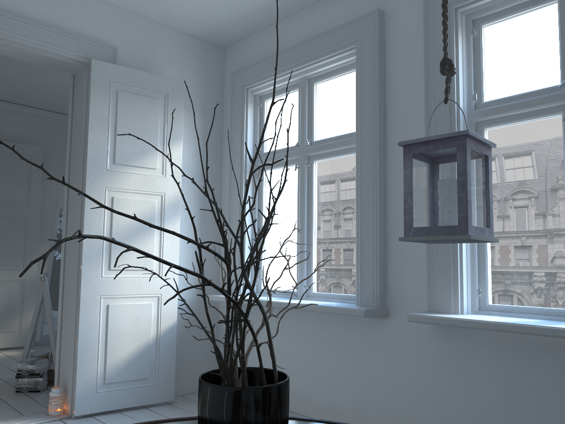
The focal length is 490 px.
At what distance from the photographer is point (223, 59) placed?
4146 mm

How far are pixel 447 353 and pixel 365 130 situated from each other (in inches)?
53.1

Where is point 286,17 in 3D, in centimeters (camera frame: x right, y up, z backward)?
(3, 150, -363)

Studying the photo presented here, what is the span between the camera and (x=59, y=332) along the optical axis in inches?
132

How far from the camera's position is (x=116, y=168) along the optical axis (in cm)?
334

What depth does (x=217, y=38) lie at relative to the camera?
398 centimetres

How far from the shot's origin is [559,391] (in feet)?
7.09

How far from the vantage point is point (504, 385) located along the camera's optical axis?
233cm

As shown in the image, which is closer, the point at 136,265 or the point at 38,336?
the point at 136,265

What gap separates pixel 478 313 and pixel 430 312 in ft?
0.76

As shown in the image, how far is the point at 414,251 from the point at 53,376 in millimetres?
3014

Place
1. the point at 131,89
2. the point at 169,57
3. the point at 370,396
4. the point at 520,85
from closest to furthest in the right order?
the point at 520,85 → the point at 370,396 → the point at 131,89 → the point at 169,57

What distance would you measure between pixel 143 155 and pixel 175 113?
41cm

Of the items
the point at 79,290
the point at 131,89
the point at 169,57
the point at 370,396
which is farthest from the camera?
the point at 169,57

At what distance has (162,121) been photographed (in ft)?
11.6

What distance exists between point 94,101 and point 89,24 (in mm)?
551

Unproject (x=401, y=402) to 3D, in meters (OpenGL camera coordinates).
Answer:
(0.66, -1.01, -2.71)

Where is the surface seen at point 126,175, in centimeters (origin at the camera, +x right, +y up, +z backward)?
(-107, 31, -336)

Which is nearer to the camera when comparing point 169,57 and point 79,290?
point 79,290

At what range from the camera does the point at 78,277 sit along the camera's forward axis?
10.6 feet

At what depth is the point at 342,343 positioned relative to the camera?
3.04 meters

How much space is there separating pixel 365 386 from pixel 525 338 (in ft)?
3.25
